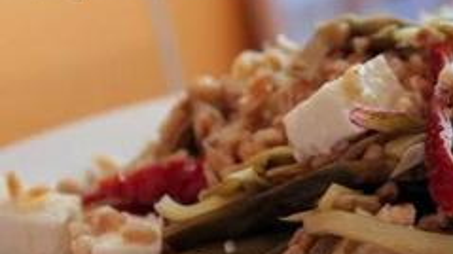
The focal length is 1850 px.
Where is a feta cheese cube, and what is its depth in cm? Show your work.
Position in the image: (338, 107)
Endpoints: (290, 145), (391, 71)
Span in the image = √((391 − 290)² + (145 − 71)²) = 125 px
True span ≈ 2.7 cm
Depth = focal length × true span ÷ span in the image = 1850 × 2.7 ÷ 125 = 40.0 cm
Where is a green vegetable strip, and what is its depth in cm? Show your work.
Position in the image: (273, 203)
Endpoints: (165, 241), (389, 163)
Span in the image = √((389 − 165)² + (241 − 163)²) = 237 px
True span ≈ 5.1 cm
Depth = focal length × true span ÷ span in the image = 1850 × 5.1 ÷ 237 = 39.8 cm
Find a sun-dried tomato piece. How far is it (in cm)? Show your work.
Position in the image: (442, 143)
Endpoints: (436, 44), (446, 213)
Span in the image = √((446 − 436)² + (213 − 44)²) = 169 px
True span ≈ 3.5 cm
Depth = focal length × true span ÷ span in the image = 1850 × 3.5 ÷ 169 = 38.3 cm
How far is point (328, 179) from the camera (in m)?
0.395
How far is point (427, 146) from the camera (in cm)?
38.6
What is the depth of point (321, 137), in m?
0.397
